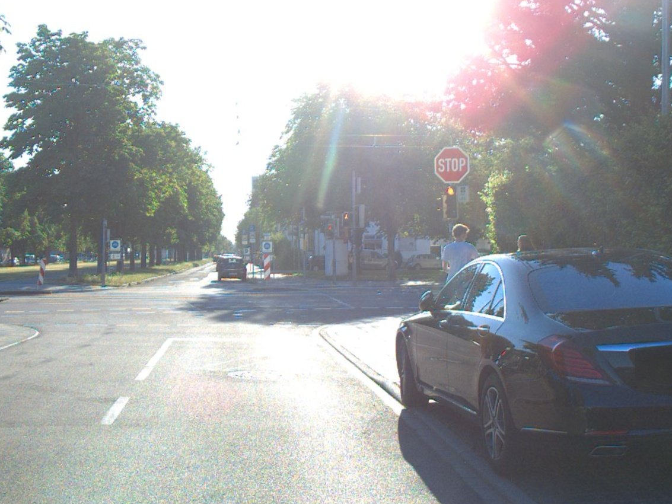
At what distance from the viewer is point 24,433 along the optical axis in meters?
7.56

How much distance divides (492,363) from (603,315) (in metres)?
1.33

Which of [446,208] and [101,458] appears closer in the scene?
[101,458]

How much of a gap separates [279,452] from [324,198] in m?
45.7

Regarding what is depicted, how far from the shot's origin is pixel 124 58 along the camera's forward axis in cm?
6258

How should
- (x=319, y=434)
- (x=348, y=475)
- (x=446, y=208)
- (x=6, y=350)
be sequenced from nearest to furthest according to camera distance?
(x=348, y=475) → (x=319, y=434) → (x=6, y=350) → (x=446, y=208)

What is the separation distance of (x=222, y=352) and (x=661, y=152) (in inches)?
276

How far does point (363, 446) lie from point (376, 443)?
0.47 ft

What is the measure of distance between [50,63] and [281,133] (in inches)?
649

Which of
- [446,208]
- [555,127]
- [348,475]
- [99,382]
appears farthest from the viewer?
[446,208]

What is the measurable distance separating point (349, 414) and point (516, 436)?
113 inches

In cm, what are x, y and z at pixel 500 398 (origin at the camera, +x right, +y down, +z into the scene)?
(119, 102, 706)

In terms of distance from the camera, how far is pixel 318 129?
59544 mm

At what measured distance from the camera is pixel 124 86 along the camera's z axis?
6071 centimetres

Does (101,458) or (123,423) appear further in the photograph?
(123,423)

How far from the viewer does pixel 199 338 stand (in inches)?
695

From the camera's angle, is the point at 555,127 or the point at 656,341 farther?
the point at 555,127

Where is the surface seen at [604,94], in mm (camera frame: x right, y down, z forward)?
(5830, -3271, 21414)

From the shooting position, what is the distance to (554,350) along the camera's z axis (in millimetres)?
6173

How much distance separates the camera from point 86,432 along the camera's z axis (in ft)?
25.6

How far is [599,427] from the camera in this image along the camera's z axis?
5846 mm

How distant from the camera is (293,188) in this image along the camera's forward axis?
59.5 m

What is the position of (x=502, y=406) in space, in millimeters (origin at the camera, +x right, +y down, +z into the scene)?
(1159, 1034, 6834)
